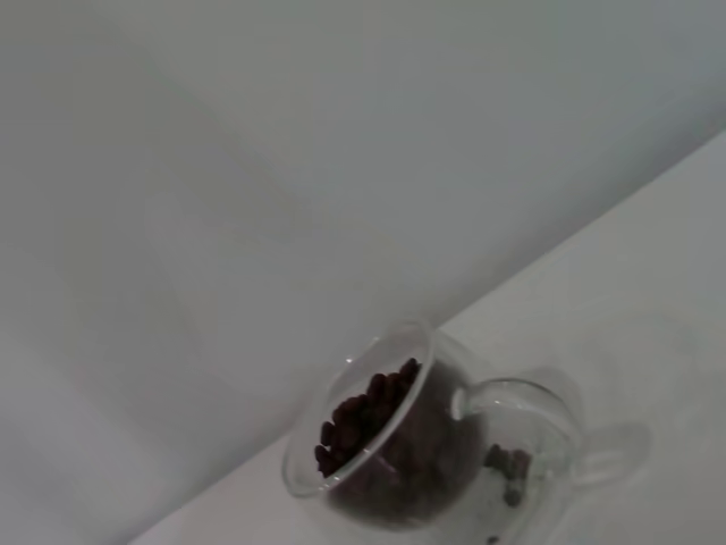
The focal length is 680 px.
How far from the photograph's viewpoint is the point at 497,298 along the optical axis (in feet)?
1.42

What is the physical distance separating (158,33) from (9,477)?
40.2cm

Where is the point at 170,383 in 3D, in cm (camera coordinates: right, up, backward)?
(-15.2, -8.3, -52.3)

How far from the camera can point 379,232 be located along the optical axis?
448 millimetres

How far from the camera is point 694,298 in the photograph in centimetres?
30.1

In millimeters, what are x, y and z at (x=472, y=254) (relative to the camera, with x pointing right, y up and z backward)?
(67, 13, -451)

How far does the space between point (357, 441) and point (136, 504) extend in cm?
40.6

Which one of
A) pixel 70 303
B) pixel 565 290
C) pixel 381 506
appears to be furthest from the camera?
pixel 70 303

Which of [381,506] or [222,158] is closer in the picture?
[381,506]

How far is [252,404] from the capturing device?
0.53 m

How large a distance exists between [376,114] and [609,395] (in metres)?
0.21

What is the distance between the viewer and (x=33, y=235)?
0.47m

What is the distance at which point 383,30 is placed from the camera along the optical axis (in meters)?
0.38

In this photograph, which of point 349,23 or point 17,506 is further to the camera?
point 17,506

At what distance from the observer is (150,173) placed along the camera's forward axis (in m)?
0.44

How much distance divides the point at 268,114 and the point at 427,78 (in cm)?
9.7

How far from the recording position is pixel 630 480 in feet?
0.85

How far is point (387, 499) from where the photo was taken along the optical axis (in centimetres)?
24.3

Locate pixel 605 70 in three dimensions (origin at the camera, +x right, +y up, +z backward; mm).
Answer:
(130, 113, -385)

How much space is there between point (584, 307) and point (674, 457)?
4.45 inches

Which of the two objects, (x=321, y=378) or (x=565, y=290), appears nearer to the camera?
(x=565, y=290)

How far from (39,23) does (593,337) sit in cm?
34.9

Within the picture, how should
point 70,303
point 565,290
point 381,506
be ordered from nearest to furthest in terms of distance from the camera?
point 381,506 < point 565,290 < point 70,303
